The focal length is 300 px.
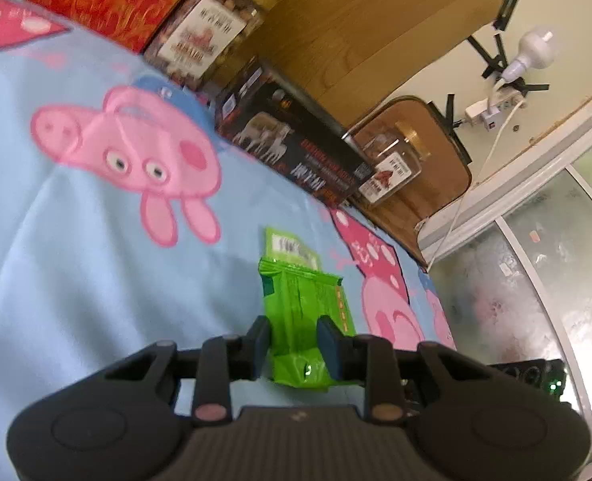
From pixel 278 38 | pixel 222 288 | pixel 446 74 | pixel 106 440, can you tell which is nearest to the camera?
pixel 106 440

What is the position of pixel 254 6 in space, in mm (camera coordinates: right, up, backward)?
(-48, 270, -263)

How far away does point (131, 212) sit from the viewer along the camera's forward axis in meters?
0.155

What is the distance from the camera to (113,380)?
0.063 meters

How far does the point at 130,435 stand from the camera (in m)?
0.045

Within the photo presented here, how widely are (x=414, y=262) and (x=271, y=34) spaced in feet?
1.739

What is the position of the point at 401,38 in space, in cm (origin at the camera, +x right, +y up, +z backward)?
(18.3, 35.6, -41.0)

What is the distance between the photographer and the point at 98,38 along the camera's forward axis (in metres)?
0.217

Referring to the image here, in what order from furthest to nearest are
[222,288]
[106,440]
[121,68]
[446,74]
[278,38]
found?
[446,74], [278,38], [121,68], [222,288], [106,440]

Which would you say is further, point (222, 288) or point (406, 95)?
point (406, 95)

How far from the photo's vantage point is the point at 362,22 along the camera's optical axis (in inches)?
15.19

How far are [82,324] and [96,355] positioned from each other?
1.5 centimetres

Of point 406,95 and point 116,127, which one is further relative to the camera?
point 406,95

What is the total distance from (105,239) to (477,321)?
74.2 centimetres

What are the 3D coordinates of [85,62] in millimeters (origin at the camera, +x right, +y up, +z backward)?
(-191, 165, -183)

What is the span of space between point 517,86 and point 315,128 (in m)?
0.507

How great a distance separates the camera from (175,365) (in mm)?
84

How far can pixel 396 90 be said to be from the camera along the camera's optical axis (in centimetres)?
49.4

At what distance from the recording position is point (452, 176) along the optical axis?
65.7 cm

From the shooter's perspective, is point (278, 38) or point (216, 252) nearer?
point (216, 252)

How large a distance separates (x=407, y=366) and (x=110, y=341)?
12.0cm

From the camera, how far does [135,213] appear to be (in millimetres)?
157

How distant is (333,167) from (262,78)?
0.468 feet
